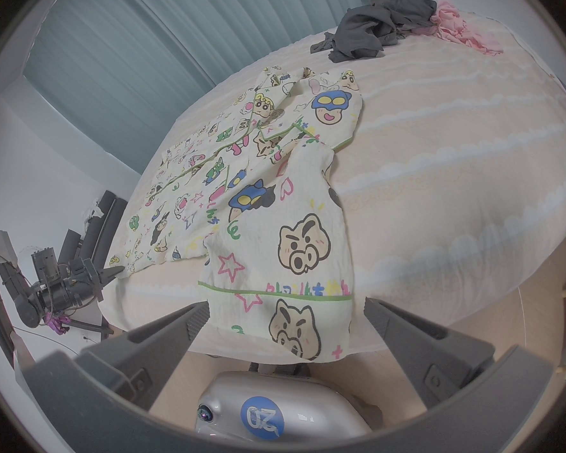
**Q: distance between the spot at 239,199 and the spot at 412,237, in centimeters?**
~15.8 centimeters

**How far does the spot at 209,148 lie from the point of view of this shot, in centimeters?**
~32.0 centimeters

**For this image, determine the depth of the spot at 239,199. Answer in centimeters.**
~16.9 centimeters

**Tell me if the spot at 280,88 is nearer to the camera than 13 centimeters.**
no

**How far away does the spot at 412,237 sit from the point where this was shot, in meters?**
~0.099 meters

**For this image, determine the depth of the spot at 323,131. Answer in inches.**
~6.1 inches

